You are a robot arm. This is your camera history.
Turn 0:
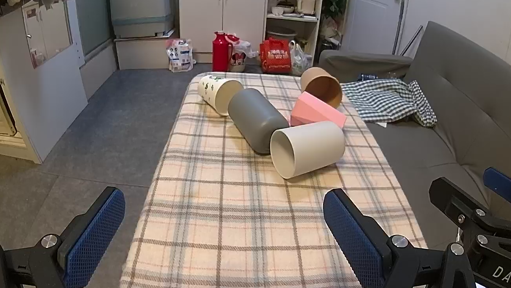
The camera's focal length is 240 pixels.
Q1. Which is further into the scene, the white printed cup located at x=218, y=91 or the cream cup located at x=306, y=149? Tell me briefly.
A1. The white printed cup, it's more distant.

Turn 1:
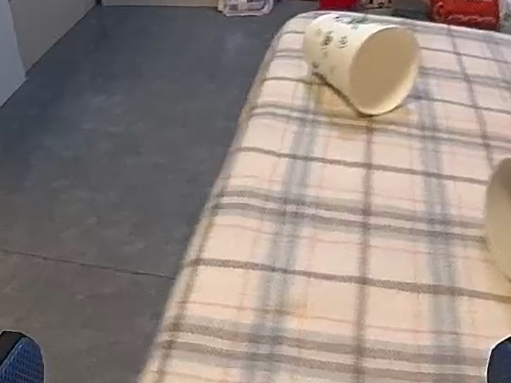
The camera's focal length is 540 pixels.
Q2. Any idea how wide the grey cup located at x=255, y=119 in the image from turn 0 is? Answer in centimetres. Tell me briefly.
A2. About 7.0 centimeters.

